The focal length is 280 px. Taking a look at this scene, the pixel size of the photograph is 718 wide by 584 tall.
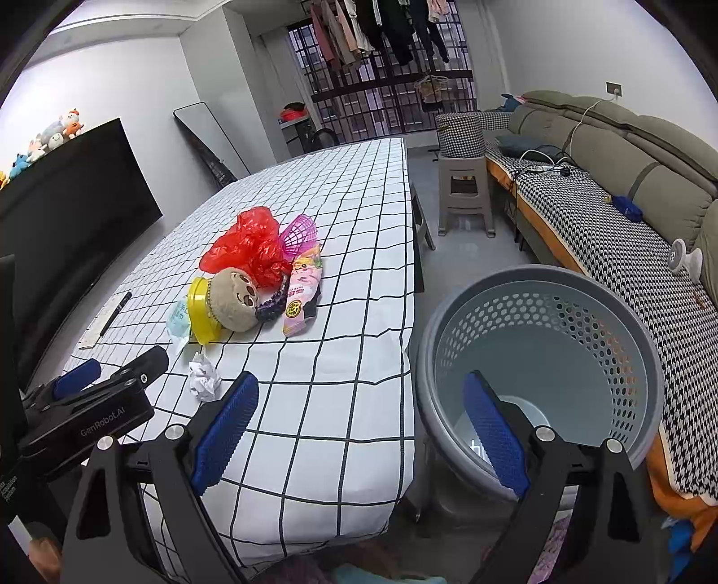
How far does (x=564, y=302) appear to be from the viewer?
27.6cm

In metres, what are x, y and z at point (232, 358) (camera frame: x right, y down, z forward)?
(-0.131, 0.053, 0.258)

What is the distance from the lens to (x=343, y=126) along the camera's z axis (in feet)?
10.945

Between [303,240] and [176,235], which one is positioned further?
[176,235]

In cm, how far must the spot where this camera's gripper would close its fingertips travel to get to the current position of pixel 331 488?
8.5

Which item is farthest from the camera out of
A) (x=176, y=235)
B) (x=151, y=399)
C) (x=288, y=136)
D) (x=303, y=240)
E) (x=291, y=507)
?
(x=288, y=136)

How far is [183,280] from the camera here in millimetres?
439

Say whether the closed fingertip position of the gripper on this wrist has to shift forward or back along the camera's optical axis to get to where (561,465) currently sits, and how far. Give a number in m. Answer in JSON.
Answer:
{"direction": "back", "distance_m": 0.077}

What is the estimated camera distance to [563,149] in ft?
3.977

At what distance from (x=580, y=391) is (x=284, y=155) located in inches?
110.13

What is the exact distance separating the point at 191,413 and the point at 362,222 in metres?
0.341

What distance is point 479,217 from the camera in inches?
67.40

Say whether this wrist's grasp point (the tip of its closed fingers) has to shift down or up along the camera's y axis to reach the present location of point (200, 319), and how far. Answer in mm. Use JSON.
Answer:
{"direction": "up", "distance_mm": 24}

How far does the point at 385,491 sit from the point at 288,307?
0.184 metres

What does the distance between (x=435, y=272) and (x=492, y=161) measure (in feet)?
2.567

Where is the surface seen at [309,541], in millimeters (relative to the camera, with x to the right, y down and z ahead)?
(-34, 155, 131)

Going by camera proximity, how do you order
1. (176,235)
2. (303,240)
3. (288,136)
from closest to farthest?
(303,240) → (176,235) → (288,136)

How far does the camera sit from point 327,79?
9.198 feet

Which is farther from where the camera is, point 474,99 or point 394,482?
point 474,99

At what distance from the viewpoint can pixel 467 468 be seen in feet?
0.516

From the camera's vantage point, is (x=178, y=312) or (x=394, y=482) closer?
(x=394, y=482)

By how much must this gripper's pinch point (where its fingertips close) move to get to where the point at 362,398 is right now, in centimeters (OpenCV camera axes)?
(0.0, 3.0, 6.3)

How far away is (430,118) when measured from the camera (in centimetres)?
307.6

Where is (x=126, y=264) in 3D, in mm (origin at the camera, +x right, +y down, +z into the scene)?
(-1414, -255, 1201)

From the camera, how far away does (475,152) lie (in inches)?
50.53

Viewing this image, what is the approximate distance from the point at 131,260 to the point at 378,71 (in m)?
3.613

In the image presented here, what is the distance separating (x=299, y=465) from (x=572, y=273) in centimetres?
34.0
